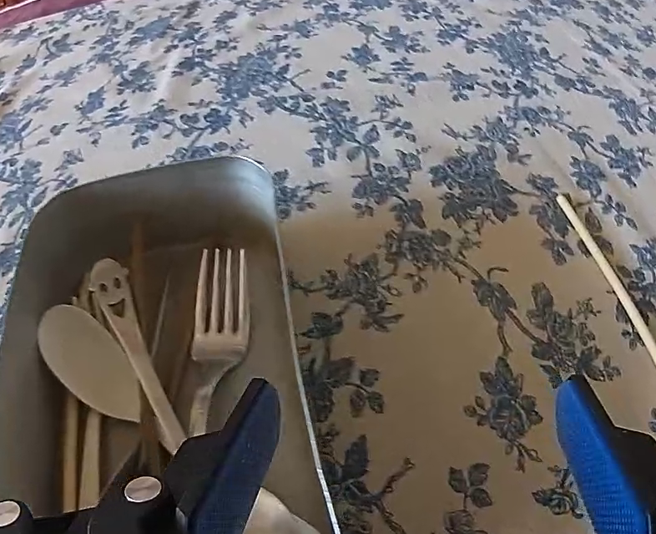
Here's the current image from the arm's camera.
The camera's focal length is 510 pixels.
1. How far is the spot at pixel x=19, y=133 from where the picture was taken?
371 mm
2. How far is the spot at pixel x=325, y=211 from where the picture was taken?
283 mm
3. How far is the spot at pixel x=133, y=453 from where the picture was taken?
194 mm
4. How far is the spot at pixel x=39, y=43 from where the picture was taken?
491 mm
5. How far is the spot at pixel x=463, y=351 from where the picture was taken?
220 mm
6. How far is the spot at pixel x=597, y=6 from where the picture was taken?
490 mm
